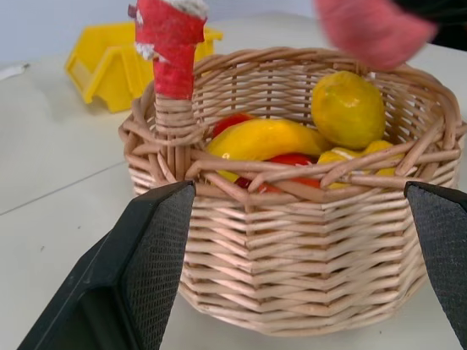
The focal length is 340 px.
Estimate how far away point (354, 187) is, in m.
0.132
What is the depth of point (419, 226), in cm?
9.7
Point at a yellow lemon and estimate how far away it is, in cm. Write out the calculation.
Position in the image: (348, 109)
Endpoints: (348, 72), (348, 148)
Span in the image = 148 - 72 = 76 px
Actual span ≈ 5.5 cm
Distance from the camera = focal length · actual span / span in the image = 340 · 5.5 / 76 = 24.6 cm
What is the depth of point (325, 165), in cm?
13.0
